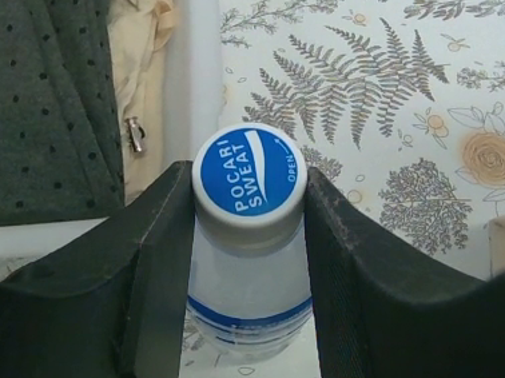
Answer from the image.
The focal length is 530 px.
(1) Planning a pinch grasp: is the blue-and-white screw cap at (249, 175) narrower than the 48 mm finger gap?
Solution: yep
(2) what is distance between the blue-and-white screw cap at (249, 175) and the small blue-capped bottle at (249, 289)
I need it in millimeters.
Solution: 37
